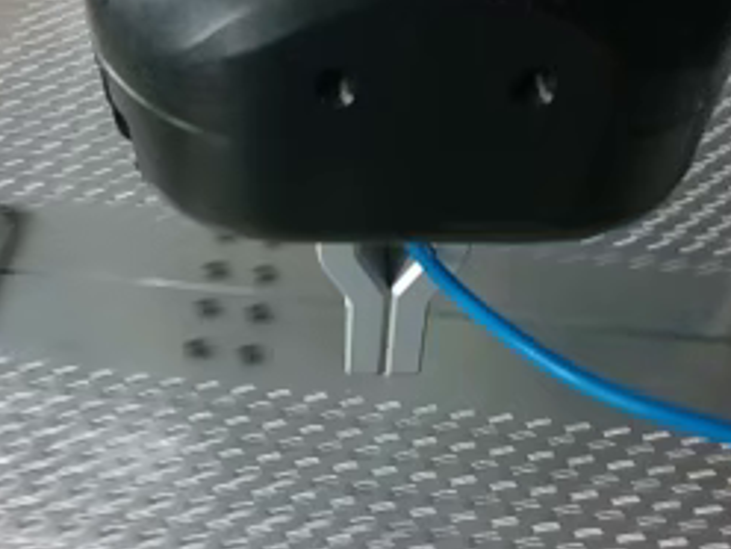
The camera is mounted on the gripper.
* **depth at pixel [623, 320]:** 20.9 inches.
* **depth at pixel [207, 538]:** 16.9 inches.
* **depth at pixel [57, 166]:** 23.5 inches.
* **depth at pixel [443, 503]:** 17.7 inches.
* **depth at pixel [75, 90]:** 25.5 inches.
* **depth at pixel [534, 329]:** 20.6 inches.
